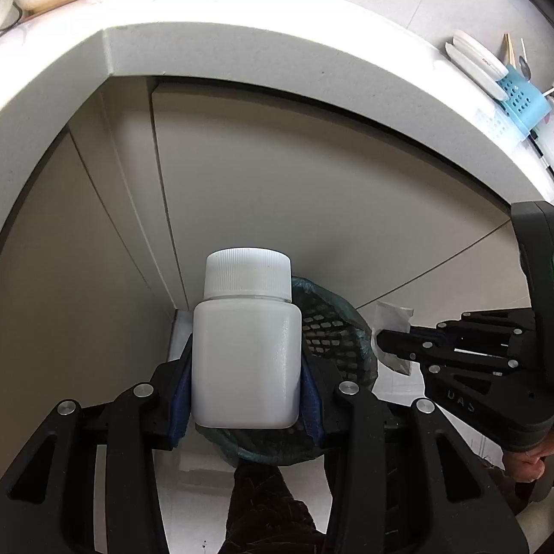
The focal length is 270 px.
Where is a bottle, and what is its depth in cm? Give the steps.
Location: (244, 352)
Edge pixels: (192, 337), (301, 339)
Size in pixels = √((301 − 192)² + (339 − 337)²) = 109 px
Actual size ≈ 3.9 cm
Depth = focal length × actual size ÷ size in pixels = 270 × 3.9 ÷ 109 = 9.7 cm
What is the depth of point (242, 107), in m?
0.159
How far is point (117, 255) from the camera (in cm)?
27.1
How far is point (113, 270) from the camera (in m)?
0.264
